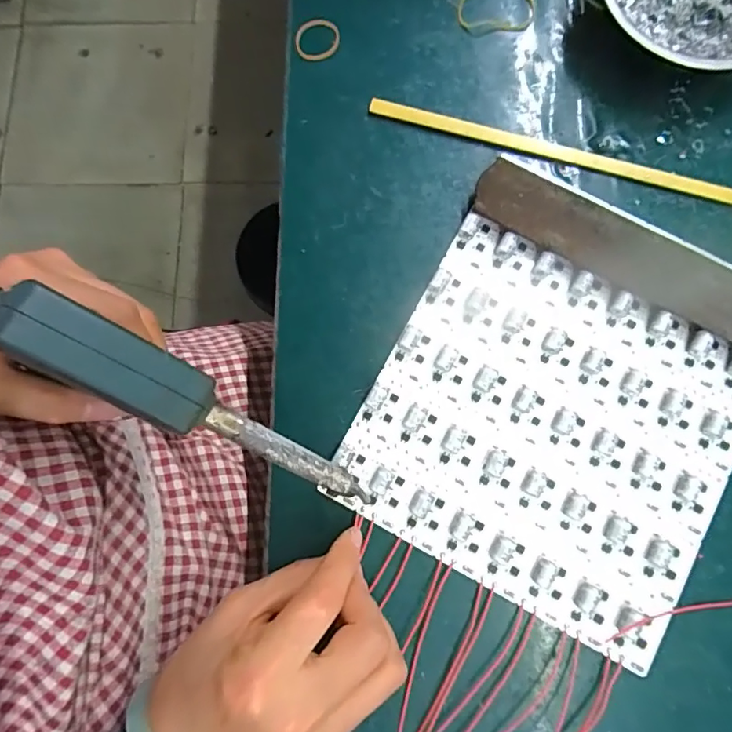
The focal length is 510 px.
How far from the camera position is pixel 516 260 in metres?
0.31

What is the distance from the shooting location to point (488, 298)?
0.30 m

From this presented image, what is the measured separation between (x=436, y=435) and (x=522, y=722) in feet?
0.51

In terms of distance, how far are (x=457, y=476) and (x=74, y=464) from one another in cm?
20.2

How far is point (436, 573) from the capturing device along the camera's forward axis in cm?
28.7

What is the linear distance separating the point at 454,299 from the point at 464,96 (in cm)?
13.9

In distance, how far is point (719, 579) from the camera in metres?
0.28

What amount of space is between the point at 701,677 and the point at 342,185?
1.145 ft

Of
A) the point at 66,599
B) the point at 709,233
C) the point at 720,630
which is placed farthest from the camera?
the point at 709,233

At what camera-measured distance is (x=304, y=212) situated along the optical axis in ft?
1.04

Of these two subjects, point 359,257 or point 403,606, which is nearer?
point 403,606

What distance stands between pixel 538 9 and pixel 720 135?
14.9 cm

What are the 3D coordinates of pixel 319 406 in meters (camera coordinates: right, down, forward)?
(-0.027, 0.023, 0.302)

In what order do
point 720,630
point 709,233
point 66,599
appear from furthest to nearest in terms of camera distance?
point 709,233
point 720,630
point 66,599

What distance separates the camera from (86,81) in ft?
3.69

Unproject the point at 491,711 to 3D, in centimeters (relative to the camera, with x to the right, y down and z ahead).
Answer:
(6.8, 18.4, 27.9)

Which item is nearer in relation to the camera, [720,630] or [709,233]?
[720,630]

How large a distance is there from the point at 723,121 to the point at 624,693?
35.2 centimetres

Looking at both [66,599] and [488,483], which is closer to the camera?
[66,599]

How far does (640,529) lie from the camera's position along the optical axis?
286 millimetres

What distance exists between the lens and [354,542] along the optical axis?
271 millimetres

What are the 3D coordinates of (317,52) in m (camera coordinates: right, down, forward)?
(-0.032, -0.213, 0.335)

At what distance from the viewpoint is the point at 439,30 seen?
0.33m
